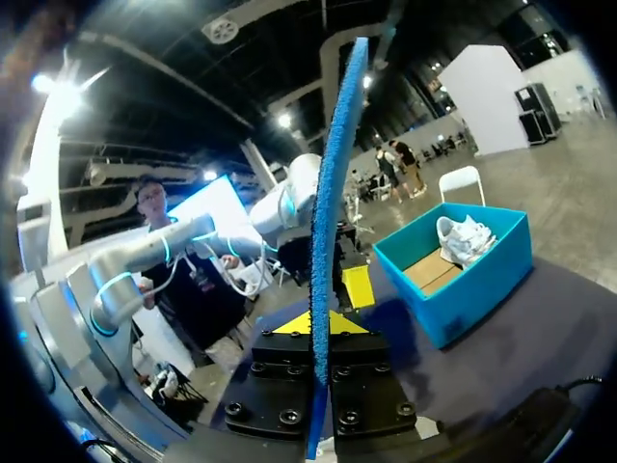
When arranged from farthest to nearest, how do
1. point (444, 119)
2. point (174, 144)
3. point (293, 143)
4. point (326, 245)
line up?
point (293, 143)
point (444, 119)
point (174, 144)
point (326, 245)

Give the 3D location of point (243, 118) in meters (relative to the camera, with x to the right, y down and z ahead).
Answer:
(-2.368, -3.584, 5.032)

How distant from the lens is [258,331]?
0.816 m

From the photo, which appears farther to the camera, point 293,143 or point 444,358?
point 293,143

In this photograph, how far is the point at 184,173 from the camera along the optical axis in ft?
17.390

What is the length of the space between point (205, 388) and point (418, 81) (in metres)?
9.167

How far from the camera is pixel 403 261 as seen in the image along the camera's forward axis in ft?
2.105

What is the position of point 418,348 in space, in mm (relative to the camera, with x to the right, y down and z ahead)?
(199, 229, 338)

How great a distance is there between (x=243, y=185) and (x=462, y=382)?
7412 millimetres

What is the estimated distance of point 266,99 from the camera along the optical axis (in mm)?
4806

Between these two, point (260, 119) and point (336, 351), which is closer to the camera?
point (336, 351)

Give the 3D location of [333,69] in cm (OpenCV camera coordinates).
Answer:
(32.9, -500.3, 455.3)

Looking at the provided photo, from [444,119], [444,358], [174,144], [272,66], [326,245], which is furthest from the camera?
[444,119]

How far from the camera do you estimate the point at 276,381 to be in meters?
0.060

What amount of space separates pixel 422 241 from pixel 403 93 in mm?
7467

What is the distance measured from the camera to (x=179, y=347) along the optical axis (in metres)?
2.275

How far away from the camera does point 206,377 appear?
189.7 cm

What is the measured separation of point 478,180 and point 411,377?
5.440ft

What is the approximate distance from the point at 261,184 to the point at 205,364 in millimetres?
5548

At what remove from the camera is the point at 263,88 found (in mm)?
4351

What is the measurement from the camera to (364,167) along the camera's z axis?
21.806 feet

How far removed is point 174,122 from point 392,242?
5971mm

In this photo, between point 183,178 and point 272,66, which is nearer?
point 272,66
